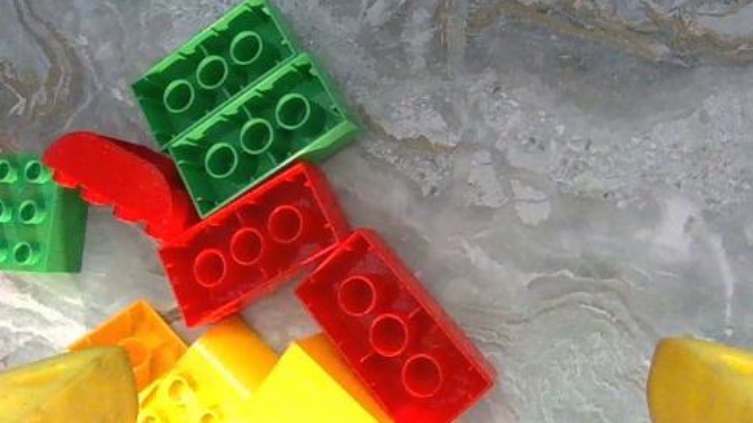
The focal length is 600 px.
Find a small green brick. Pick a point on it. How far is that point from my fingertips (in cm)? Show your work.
Where the fingertips would meet: pixel (393, 372), depth: about 9.3 cm
Small green brick: pixel (36, 232), depth: about 23.7 cm
Ahead = object depth - fingertip depth = 23.7 - 9.3 = 14.4 cm
Right of the fingertips: about -14.0 cm
Down from the fingertips: about -0.1 cm
Straight-line distance = sqrt(ahead^2 + right^2 + down^2) = sqrt(14.4^2 + (-14.0)^2 + (-0.1)^2) = 20.1 cm
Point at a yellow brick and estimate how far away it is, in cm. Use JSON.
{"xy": [310, 414], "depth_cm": 18.2}
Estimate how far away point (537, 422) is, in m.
0.195
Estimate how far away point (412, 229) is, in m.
0.216
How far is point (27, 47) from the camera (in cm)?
27.9
